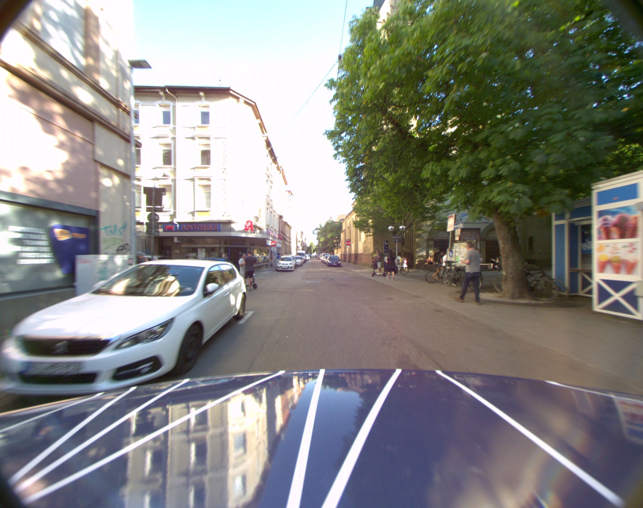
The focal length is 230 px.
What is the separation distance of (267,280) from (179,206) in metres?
10.3

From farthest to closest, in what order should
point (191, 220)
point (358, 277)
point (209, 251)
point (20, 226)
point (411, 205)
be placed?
point (209, 251) > point (191, 220) > point (358, 277) > point (411, 205) > point (20, 226)

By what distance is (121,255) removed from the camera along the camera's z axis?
665cm

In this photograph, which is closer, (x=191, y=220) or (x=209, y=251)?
(x=191, y=220)

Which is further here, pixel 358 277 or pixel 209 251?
pixel 209 251

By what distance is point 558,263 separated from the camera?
7.48m

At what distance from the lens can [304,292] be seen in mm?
10260

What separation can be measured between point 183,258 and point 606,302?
22.5 meters

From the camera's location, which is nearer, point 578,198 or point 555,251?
point 578,198

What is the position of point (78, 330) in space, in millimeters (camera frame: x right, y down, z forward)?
(-2723, 823, 2514)

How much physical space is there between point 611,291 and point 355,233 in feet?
98.8

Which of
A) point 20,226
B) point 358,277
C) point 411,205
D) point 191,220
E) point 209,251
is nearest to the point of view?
point 20,226

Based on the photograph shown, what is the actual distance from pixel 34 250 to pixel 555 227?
14.0 metres

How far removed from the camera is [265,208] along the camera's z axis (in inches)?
1031

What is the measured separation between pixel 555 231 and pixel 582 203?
1812mm

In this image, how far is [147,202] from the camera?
28.1 ft

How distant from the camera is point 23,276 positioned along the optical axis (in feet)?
14.7

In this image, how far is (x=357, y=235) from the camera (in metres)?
34.6

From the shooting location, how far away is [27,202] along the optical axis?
4432mm

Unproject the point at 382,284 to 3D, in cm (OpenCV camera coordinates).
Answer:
(335, 158, 1267)

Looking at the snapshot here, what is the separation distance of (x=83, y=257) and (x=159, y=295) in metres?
3.08

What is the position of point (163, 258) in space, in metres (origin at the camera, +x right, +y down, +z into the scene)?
(-11.14, 0.17, 15.83)

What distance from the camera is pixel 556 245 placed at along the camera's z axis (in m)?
7.54
